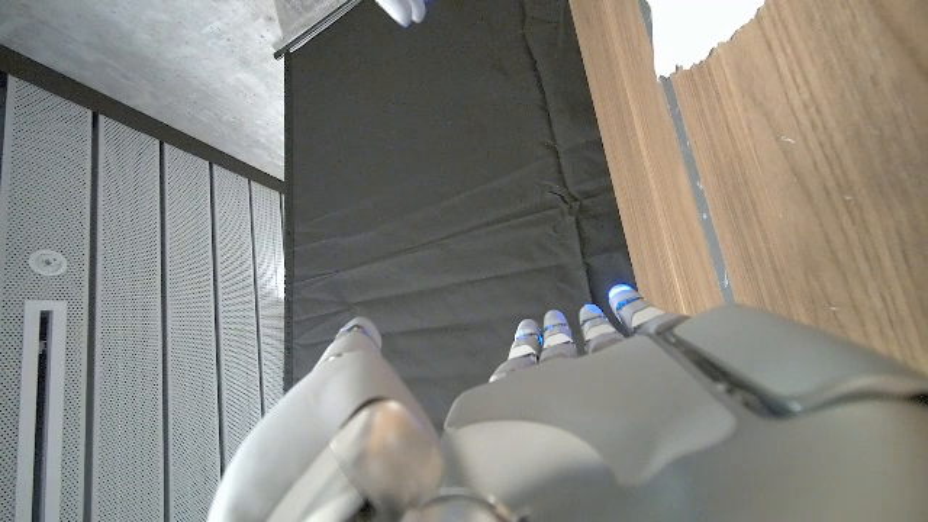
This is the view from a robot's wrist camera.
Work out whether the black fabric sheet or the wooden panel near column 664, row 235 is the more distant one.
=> The black fabric sheet is further away.
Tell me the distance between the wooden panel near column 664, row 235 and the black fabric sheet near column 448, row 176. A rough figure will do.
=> Best guess: 51 cm.
